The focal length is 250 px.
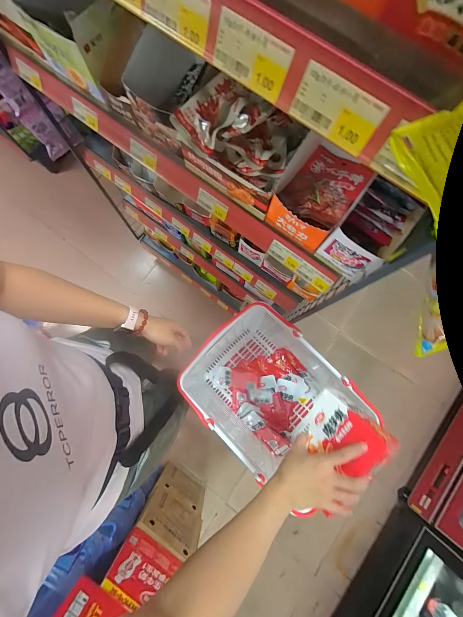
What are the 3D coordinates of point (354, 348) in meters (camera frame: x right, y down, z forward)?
(0.686, 0.222, 1.406)

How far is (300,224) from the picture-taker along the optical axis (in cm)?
33.7

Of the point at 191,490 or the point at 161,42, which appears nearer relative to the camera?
the point at 161,42

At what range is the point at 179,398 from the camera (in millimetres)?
720

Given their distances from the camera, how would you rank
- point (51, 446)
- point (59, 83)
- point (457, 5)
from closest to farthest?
1. point (457, 5)
2. point (51, 446)
3. point (59, 83)

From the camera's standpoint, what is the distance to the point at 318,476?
15.40 inches

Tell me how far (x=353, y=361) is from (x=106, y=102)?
1.494 m

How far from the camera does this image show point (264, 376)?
0.767 meters

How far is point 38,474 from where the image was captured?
0.618 ft

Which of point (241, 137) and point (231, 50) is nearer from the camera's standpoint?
point (231, 50)

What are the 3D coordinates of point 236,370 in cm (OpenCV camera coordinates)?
(1.8, 20.2, 81.3)

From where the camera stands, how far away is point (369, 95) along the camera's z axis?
160 millimetres

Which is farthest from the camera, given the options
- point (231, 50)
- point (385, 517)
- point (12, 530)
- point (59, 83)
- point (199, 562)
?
point (385, 517)

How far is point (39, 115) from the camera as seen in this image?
618 mm

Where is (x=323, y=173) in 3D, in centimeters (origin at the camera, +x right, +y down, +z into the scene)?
(13.8, -20.2, 37.7)

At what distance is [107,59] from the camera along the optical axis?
37.1 centimetres

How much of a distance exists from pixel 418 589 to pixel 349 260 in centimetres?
143.3

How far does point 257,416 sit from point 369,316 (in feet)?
3.001

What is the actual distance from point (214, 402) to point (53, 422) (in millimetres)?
592

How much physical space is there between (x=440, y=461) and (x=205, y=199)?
1552mm

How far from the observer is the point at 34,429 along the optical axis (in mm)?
200

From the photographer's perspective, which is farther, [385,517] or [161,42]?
[385,517]

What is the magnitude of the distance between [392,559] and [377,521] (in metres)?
0.137
